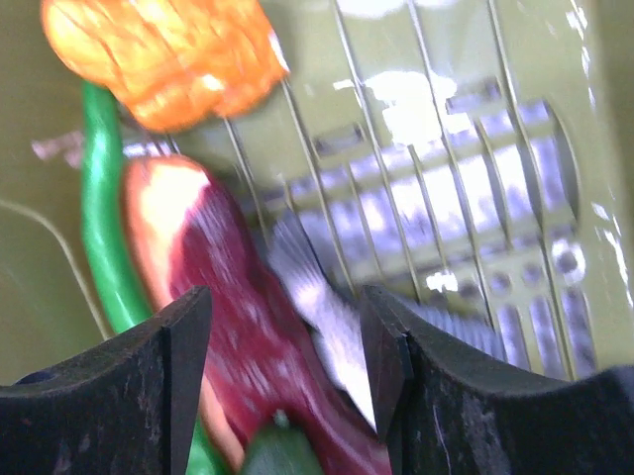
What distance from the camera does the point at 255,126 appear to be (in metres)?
0.209

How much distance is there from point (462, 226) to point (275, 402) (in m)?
0.125

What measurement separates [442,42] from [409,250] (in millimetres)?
98

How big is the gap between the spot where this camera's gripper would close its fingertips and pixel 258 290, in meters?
0.053

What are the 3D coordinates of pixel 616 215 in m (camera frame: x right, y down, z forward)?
(0.140, -0.010, 0.202)

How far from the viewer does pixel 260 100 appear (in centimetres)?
20.6

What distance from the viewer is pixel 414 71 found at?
0.197m

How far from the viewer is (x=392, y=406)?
0.329ft

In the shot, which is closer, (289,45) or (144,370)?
(144,370)

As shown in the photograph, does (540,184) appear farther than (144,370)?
Yes

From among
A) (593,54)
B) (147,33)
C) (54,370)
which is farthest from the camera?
(593,54)

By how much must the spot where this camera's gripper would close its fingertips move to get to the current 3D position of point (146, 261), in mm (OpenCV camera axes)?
(-67, -8, 43)

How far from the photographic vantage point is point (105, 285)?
18.1cm

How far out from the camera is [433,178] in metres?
0.208

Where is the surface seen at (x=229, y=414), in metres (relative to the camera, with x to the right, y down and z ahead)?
(-0.045, 0.090, 0.216)

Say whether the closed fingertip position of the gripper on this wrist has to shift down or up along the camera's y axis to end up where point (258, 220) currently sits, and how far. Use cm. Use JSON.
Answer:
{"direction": "up", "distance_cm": 2.8}

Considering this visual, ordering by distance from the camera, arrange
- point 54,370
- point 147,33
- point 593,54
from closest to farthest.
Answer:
point 54,370 → point 147,33 → point 593,54

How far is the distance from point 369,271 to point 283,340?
5.6 centimetres

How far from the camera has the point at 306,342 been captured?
21.0cm

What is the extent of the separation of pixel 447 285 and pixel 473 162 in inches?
2.44

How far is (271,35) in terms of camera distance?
0.588 feet

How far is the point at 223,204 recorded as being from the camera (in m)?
0.188

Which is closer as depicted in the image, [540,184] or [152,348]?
[152,348]

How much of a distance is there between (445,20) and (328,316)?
14.5cm

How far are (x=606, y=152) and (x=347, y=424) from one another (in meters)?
0.175

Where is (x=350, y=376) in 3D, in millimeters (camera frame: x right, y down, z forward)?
(16, 68, 208)

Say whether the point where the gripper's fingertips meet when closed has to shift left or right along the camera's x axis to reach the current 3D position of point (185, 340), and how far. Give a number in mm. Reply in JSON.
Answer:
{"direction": "left", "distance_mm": 24}
